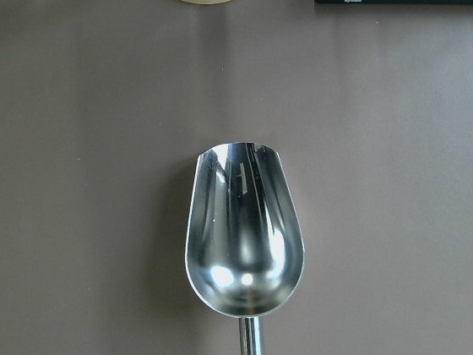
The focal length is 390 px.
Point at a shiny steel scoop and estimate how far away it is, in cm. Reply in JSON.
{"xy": [245, 237], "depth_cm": 32.3}
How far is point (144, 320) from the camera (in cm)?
35.9
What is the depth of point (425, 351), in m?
0.36
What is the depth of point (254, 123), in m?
0.36
